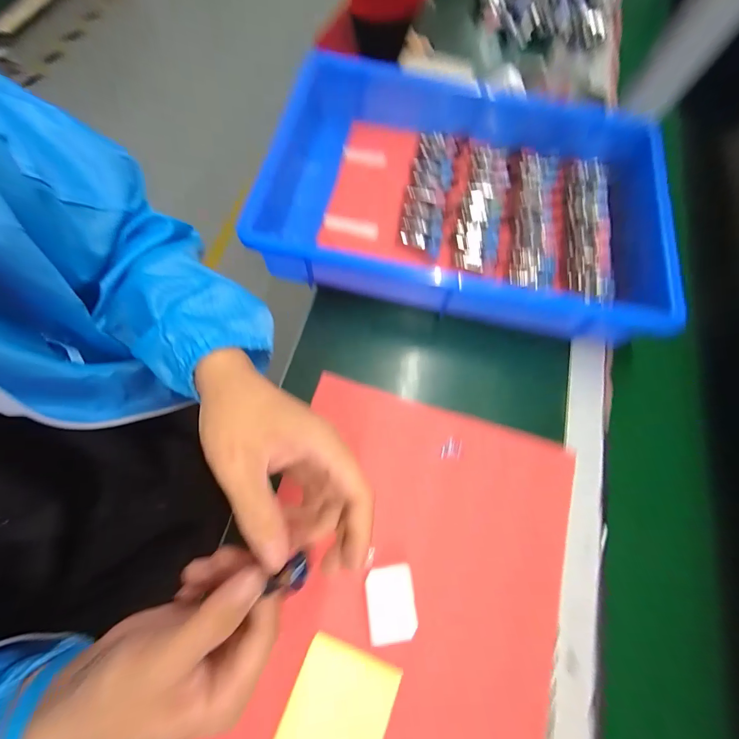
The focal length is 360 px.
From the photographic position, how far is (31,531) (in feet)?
0.839

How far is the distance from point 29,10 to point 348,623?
8.184ft

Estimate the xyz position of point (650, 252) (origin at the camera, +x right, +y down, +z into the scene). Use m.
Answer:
(0.300, -0.125, 0.380)

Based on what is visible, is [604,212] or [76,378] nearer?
[76,378]

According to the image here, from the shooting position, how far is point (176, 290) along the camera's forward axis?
270 millimetres

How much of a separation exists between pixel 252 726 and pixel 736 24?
2.441ft

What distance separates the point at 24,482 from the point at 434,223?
43.0 centimetres

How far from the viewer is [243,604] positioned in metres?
0.193

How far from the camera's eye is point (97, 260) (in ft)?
0.890

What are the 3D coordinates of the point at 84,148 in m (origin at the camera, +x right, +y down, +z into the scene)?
(-0.214, -0.166, 0.269)

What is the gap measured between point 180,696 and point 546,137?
627 millimetres

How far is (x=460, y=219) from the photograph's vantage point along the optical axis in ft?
1.375

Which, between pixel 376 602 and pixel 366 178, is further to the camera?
pixel 366 178

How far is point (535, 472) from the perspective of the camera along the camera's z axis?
345 millimetres

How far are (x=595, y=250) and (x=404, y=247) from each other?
224mm

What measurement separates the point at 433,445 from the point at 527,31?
2.338ft

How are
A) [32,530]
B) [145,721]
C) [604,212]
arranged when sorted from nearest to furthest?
[145,721]
[32,530]
[604,212]

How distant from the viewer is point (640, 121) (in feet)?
1.383

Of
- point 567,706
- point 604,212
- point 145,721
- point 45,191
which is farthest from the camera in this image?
point 604,212

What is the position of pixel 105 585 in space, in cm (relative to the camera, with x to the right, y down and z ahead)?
(-26.6, 21.8, 36.0)

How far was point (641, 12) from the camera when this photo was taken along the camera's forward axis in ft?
2.380

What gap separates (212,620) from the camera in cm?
18.8
